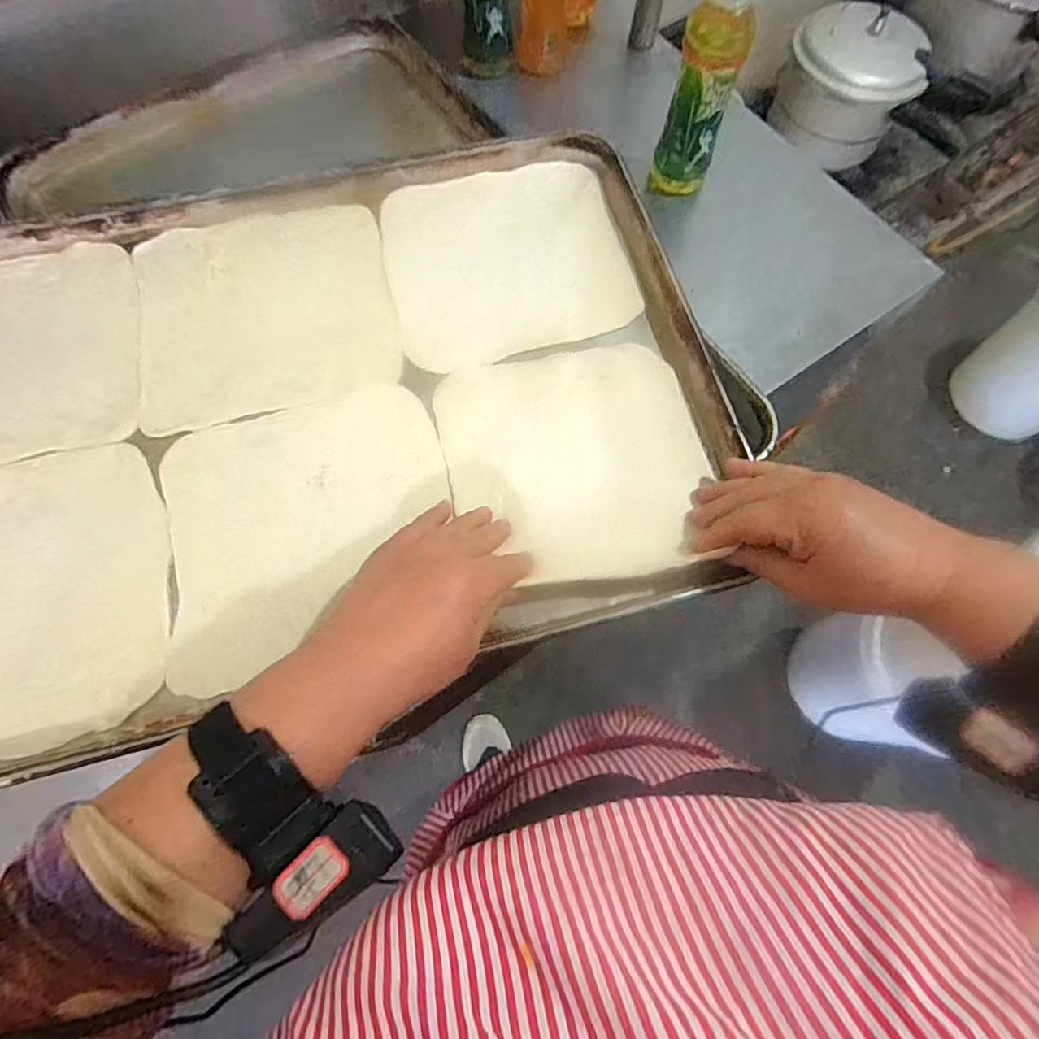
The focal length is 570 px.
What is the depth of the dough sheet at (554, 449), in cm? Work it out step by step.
Endpoints: (447, 468), (712, 468)
True size ≈ 18.5 cm
Size in the image = 712 - 447 = 265 px
Depth = focal length · true size / size in the image = 570 · 18.5 / 265 = 39.8 cm
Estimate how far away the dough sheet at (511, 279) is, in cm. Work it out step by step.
Endpoints: (390, 291), (618, 236)
True size ≈ 18.8 cm
Size in the image = √((618 - 390)² + (291 - 236)²) = 235 px
Depth = focal length · true size / size in the image = 570 · 18.8 / 235 = 45.6 cm
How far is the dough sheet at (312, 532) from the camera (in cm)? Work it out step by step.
Endpoints: (226, 424), (226, 693)
True size ≈ 18.0 cm
Size in the image = 693 - 424 = 269 px
Depth = focal length · true size / size in the image = 570 · 18.0 / 269 = 38.1 cm
